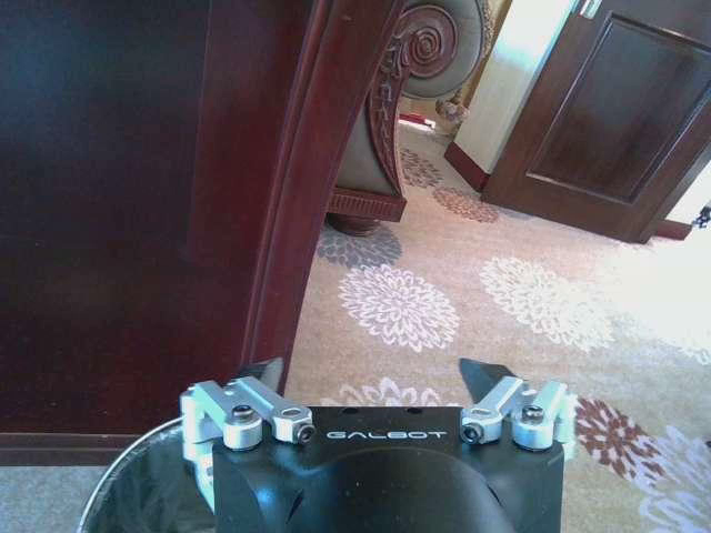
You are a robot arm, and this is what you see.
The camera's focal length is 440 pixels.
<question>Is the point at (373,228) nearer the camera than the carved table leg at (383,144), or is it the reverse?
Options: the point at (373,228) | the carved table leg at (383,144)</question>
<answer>the carved table leg at (383,144)</answer>
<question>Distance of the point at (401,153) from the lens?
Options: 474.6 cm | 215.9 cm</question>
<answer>215.9 cm</answer>
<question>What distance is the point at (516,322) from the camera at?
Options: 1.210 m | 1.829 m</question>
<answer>1.210 m</answer>
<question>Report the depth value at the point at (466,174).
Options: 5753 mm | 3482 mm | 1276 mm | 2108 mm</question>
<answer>2108 mm</answer>
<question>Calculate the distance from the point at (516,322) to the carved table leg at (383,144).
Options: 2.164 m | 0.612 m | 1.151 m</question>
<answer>0.612 m</answer>
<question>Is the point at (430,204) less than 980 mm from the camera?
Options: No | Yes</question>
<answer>No</answer>
